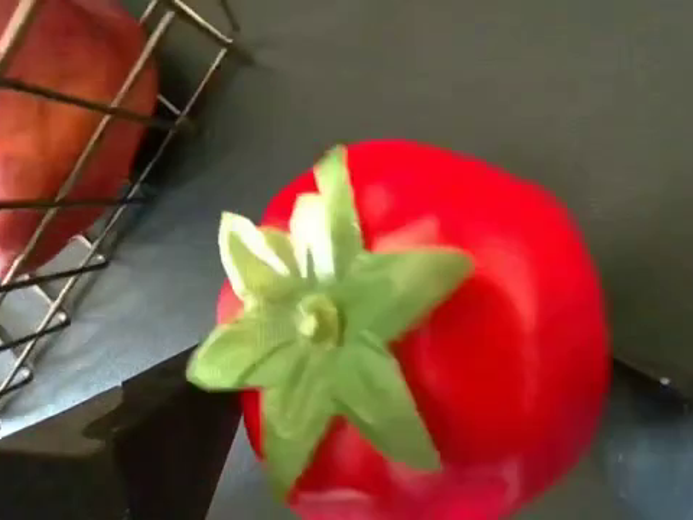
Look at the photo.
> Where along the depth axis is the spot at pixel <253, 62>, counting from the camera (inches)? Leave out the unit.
5.1
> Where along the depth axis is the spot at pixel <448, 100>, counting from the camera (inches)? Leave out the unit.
4.5
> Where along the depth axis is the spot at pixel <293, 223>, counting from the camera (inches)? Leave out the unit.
2.8
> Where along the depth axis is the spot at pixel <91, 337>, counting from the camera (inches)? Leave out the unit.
5.9
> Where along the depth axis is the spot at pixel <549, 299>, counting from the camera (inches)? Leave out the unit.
2.6
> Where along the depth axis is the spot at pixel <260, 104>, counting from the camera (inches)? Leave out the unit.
5.1
